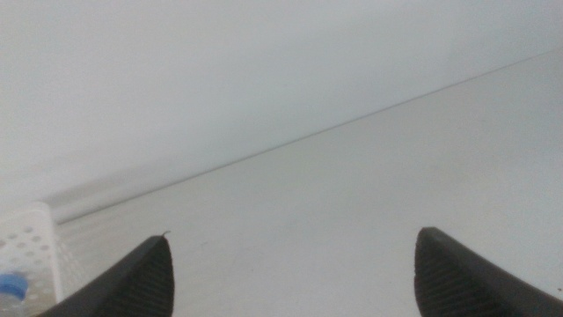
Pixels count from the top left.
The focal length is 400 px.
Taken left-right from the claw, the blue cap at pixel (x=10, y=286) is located twenty-nine centimetres to the left.
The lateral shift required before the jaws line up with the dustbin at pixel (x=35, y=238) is twenty-five centimetres to the left.
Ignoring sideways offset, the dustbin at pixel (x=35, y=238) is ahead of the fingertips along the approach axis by twenty-five centimetres.
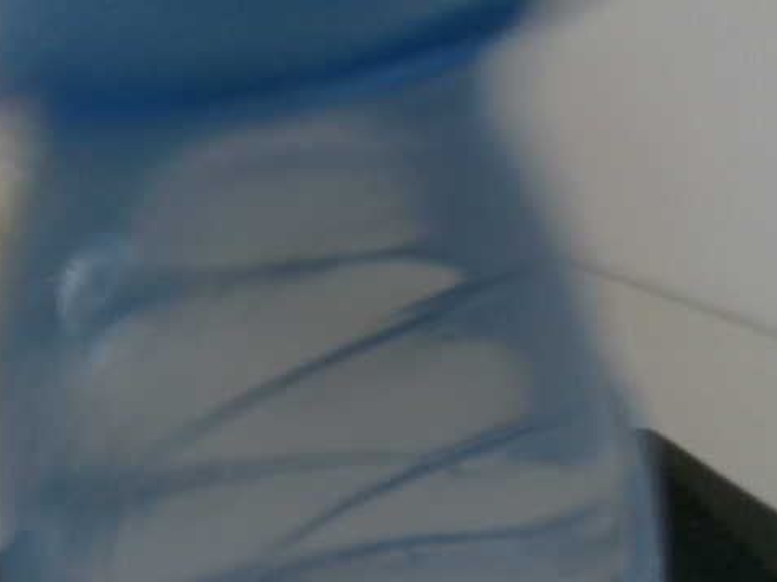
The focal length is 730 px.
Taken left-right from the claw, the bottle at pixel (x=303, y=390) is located two centimetres to the left.
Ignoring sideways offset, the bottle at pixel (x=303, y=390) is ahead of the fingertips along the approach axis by ten centimetres.
